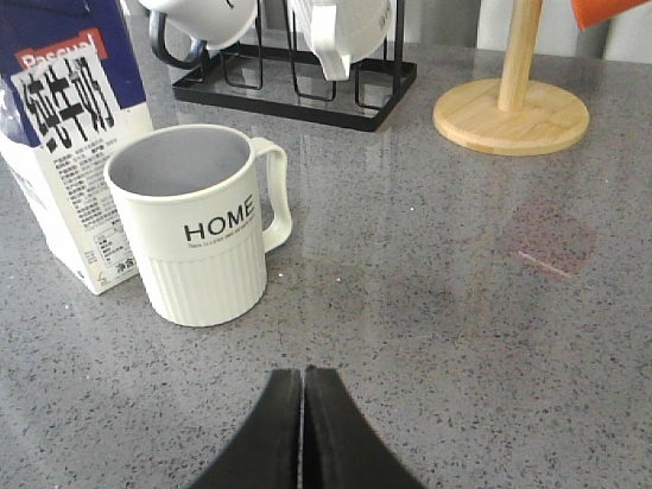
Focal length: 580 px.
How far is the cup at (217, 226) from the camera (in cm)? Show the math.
Actual size ≈ 12.1 cm
Opposite edges: (180, 125), (248, 309)
Size in pixels = √((248 - 180)² + (309 - 125)²) = 196 px
Depth = focal length × actual size / size in pixels = 580 × 12.1 / 196 = 35.8 cm
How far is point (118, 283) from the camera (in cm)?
39.4
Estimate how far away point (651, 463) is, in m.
0.27
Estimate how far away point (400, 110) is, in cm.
56.1
